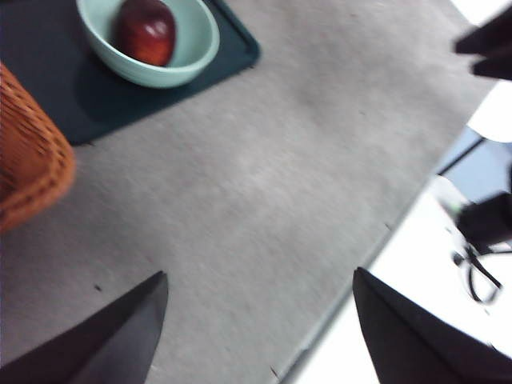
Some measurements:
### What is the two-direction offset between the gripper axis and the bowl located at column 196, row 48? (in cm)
Left: 6.7 cm / up: 7.9 cm

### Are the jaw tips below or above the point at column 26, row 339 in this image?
Above

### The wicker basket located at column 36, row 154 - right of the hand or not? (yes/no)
No

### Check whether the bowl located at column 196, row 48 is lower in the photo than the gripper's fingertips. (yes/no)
No

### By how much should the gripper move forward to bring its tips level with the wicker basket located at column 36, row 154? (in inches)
Approximately 5.3 in

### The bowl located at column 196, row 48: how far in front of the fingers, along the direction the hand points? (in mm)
Approximately 291 mm

